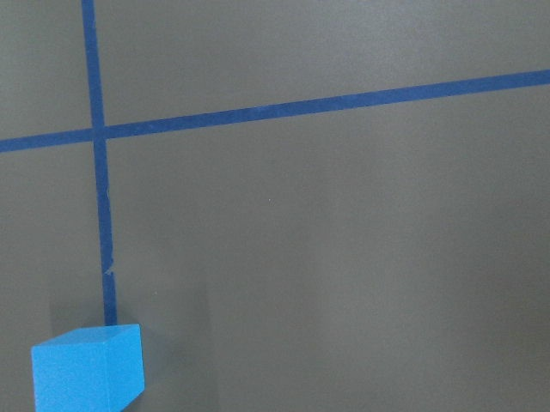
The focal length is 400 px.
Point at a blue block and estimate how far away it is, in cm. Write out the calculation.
Position in the image: (88, 368)
Endpoints: (34, 375), (141, 366)
Apparent size = √((141 − 34)² + (375 − 366)²) = 107 px
Actual size ≈ 6.8 cm
Depth = focal length × actual size / apparent size = 400 × 6.8 / 107 = 25.4 cm
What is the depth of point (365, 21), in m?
0.286
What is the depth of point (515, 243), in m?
0.269
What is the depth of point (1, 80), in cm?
31.4
